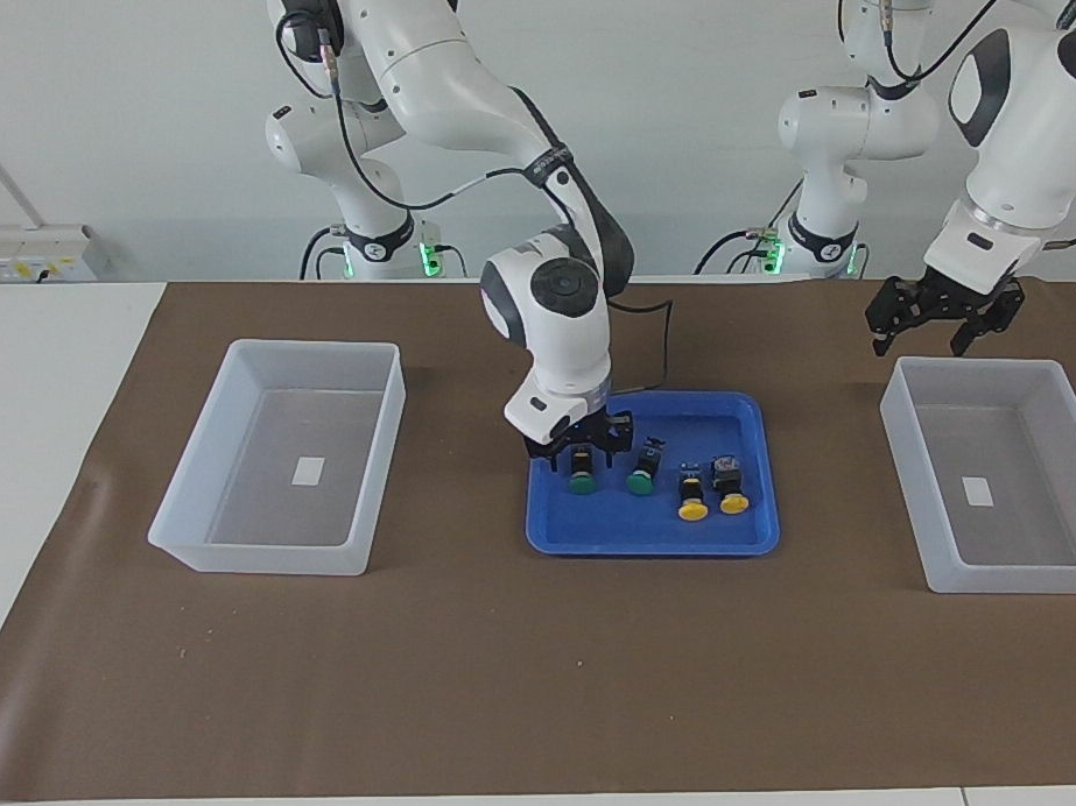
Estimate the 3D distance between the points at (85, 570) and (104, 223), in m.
1.328
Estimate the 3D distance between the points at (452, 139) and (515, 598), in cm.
55.0
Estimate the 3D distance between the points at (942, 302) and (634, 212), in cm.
129.6
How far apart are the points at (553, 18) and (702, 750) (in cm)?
140.8
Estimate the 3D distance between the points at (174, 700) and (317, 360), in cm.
47.8
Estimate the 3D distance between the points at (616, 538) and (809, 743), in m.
0.333
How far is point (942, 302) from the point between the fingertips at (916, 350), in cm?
9.3
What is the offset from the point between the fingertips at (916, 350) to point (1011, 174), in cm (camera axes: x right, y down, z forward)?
-2.1, -12.2, -22.5
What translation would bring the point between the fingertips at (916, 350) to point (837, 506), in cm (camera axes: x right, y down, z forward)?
-3.0, 19.9, 18.4
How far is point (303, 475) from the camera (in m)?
1.004
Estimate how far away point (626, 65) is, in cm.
158.1
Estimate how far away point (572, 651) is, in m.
0.869
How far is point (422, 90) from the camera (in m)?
0.735
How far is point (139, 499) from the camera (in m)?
0.972
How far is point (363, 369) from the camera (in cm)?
107.0
